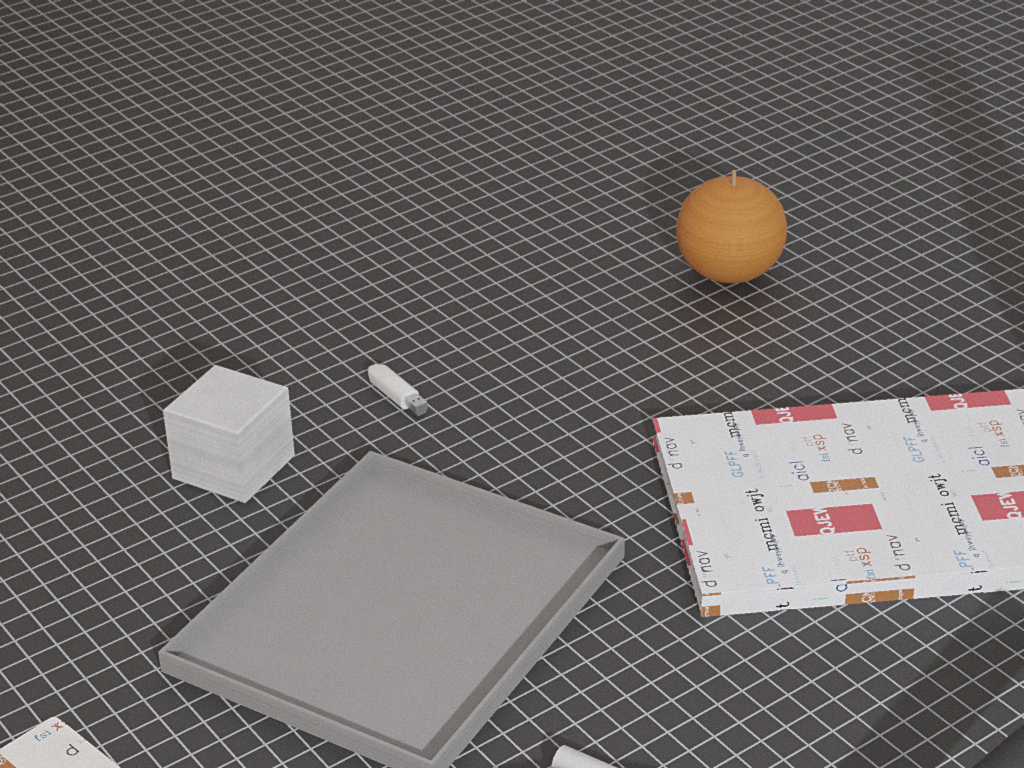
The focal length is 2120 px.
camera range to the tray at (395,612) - 109 centimeters
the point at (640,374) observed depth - 127 centimeters
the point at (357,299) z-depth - 134 centimeters
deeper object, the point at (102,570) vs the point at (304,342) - The point at (304,342)
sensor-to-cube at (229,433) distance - 115 centimeters
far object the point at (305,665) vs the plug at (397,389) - The plug at (397,389)
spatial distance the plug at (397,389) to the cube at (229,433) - 13 centimeters
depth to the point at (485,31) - 166 centimeters
